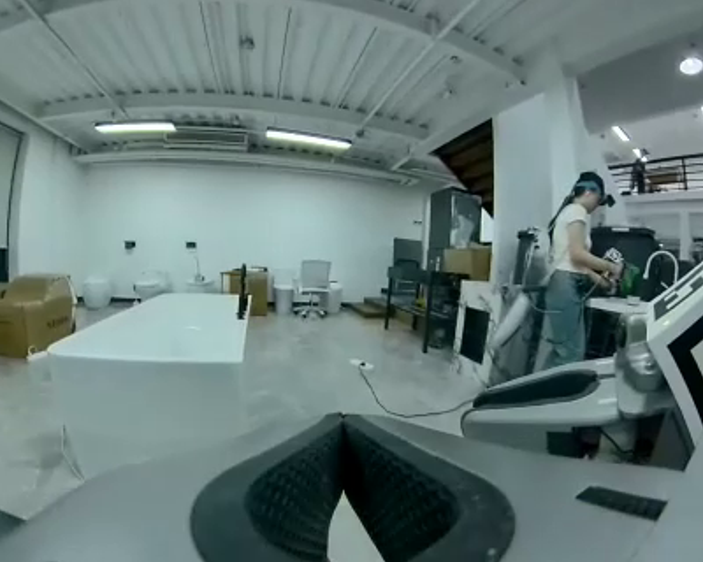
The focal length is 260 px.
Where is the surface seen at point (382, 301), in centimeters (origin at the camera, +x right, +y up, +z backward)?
(57.4, -37.4, -492.3)

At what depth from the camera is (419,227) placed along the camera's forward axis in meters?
5.340

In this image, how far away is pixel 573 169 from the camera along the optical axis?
165.8cm

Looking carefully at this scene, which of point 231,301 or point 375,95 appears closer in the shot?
point 231,301

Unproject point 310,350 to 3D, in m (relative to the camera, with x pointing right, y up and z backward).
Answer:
(-0.406, -0.689, -2.562)

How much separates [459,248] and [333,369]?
1.995 meters

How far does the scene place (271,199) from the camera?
14.448 ft

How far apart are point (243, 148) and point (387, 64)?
2.497m

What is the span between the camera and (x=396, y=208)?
16.859ft

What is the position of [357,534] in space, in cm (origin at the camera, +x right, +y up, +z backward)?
(3.0, -85.1, -68.6)

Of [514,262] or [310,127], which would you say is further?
[310,127]

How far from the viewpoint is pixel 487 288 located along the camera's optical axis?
6.685ft

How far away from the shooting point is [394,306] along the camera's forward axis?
3.881 m

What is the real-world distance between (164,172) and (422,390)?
4.932 meters

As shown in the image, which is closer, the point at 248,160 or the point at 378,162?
the point at 248,160

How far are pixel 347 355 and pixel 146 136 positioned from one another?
446.0 centimetres

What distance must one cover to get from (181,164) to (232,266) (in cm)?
199.2

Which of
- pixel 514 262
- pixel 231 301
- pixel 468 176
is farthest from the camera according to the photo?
pixel 468 176

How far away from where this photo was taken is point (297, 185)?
4.519 metres

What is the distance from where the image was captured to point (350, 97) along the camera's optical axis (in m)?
2.885

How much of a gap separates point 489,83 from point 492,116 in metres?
0.455

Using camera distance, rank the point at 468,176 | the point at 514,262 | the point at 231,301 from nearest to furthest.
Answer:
the point at 231,301 < the point at 514,262 < the point at 468,176

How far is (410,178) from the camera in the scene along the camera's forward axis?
481.6 cm
